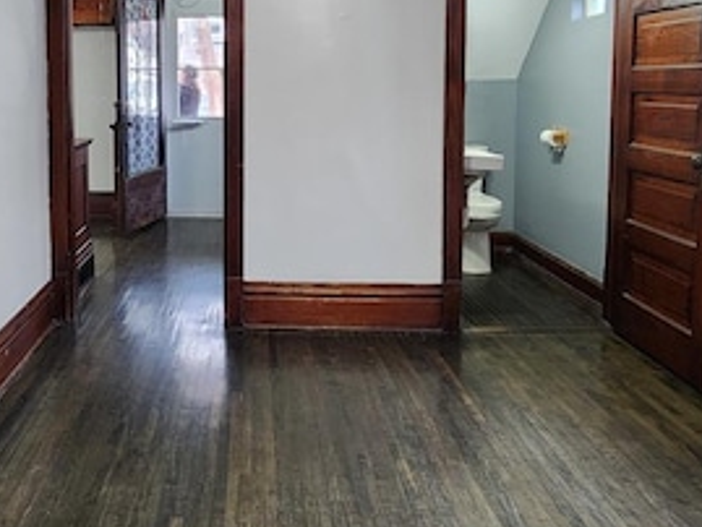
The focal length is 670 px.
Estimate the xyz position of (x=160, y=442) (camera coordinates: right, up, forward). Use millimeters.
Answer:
(-704, -622, 2454)

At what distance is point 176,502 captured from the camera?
2.14 m

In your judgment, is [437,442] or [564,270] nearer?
[437,442]

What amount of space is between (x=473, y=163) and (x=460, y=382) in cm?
181

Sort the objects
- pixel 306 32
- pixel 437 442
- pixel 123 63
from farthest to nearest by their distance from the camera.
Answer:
1. pixel 123 63
2. pixel 306 32
3. pixel 437 442

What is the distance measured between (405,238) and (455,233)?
246mm

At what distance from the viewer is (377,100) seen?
3.44 meters

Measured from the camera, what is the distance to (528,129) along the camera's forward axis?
16.4 ft

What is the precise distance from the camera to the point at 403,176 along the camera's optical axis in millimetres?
3541

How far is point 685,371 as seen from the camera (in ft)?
10.8

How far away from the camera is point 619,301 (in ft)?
12.3

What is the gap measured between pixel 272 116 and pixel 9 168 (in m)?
1.35

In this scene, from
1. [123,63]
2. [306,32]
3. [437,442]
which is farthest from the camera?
[123,63]

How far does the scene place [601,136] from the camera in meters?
4.13

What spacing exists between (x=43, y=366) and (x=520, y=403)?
205cm

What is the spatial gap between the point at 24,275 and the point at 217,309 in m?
1.15

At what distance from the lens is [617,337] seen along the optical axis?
3787 millimetres

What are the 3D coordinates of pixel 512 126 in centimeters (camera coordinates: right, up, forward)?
(114, 106, 517)

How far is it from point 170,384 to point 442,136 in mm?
1798

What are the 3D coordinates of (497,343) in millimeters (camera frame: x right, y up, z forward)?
(664, -345, 3644)

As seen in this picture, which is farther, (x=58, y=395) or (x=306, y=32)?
(x=306, y=32)

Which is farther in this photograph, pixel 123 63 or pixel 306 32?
pixel 123 63

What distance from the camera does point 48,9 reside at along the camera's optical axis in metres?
3.09
